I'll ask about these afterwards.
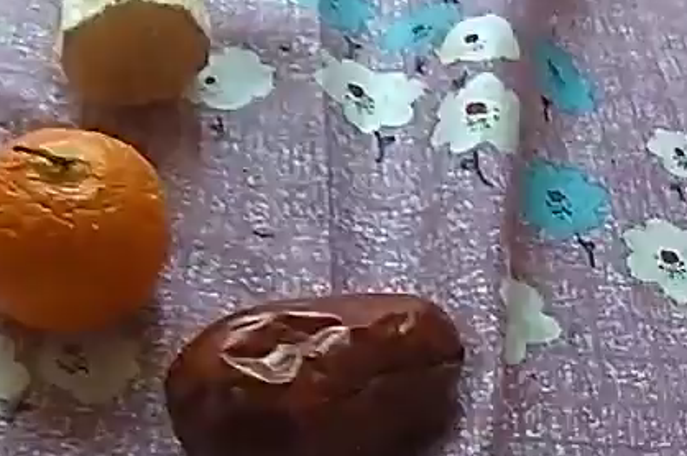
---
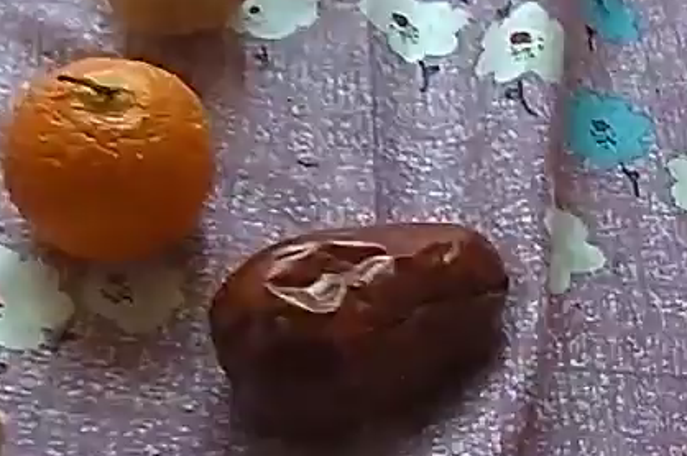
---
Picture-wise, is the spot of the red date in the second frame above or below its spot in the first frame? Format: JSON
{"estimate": "above"}

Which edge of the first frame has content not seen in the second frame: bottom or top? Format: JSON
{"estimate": "top"}

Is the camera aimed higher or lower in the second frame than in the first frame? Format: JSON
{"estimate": "lower"}

